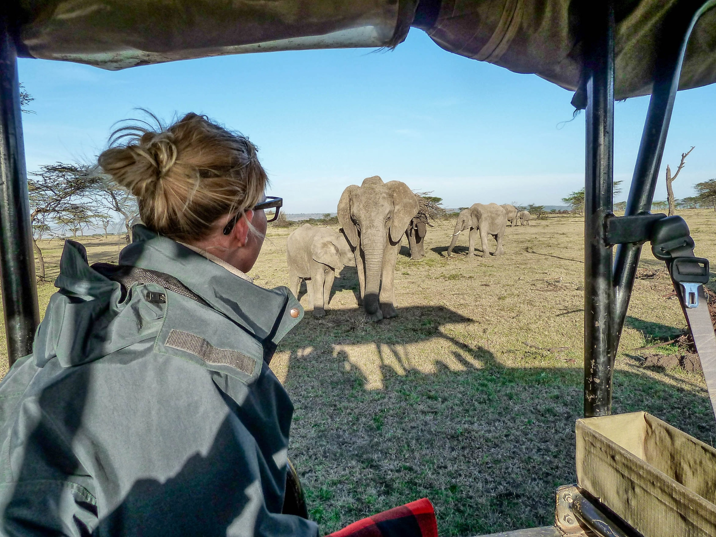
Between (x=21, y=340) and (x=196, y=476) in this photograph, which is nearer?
(x=196, y=476)

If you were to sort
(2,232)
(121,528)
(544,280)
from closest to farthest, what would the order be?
(121,528), (2,232), (544,280)

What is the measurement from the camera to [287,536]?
0.90 metres

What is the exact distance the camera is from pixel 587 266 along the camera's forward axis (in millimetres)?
1388

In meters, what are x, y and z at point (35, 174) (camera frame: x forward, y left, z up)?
(14.10, 10.66, 3.10)

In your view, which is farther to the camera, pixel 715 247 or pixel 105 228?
pixel 715 247

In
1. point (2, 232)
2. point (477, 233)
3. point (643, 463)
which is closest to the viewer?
point (643, 463)

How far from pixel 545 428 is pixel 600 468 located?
116 inches

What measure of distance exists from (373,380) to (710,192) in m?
53.0

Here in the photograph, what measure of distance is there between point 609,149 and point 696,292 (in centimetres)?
50

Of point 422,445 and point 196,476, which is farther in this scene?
point 422,445

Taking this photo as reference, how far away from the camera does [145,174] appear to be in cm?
107

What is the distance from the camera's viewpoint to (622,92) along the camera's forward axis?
5.77 feet

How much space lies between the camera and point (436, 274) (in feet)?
46.7

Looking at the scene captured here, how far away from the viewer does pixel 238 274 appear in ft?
3.93

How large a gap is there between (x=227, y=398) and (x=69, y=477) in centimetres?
32

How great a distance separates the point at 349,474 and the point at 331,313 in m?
5.46

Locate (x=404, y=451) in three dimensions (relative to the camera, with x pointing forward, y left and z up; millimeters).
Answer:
(3632, -403, -1570)

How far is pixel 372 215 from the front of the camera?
804cm

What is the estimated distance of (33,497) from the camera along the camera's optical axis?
2.53ft

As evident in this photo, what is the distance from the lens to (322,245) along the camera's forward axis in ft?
27.2

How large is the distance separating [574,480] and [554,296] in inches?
288

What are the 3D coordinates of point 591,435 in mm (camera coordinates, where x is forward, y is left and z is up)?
(1267, -701, -501)
